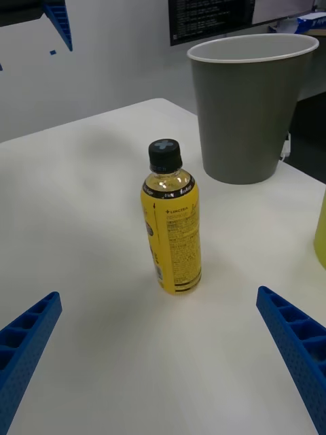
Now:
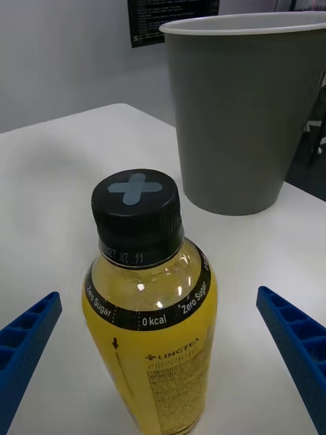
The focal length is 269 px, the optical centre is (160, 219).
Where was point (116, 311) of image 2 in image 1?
[155, 192]
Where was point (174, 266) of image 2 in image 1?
[178, 175]
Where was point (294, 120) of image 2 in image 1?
[277, 115]
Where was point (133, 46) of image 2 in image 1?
[172, 44]
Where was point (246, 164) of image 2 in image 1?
[244, 145]
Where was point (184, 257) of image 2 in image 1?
[182, 173]
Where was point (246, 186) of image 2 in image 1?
[246, 162]
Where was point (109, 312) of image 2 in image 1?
[152, 193]
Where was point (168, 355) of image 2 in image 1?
[174, 211]
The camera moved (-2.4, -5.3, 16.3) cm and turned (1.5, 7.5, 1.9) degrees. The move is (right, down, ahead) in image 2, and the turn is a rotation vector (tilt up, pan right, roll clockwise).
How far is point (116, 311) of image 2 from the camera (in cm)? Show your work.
In image 1: (155, 192)
Lens distortion: small
Without the rotation = (155, 192) rotated by (-1.5, -7.5, -1.9) degrees = (119, 200)
Shift in y = 200 - 311 = -111 px
Pixels from centre = 200 - 219 = -19 px
Depth = (focal length · move down - pixels from centre · move ahead) / shift = (269 · (-5.3) - (-19) · 16.3) / (-111) = (-1425.7 - (-309.7)) / (-111) = -1116 / (-111) = 10.1 cm
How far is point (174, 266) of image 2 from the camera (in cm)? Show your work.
In image 1: (178, 175)
Lens distortion: small
Without the rotation = (178, 175) rotated by (-1.5, -7.5, -1.9) degrees = (141, 182)
Shift in y = 182 - 266 = -84 px
Pixels from centre = 182 - 219 = -37 px
Depth = (focal length · move down - pixels from centre · move ahead) / shift = (269 · (-5.3) - (-37) · 16.3) / (-84) = (-1425.7 - (-603.1)) / (-84) = -822.6 / (-84) = 9.8 cm
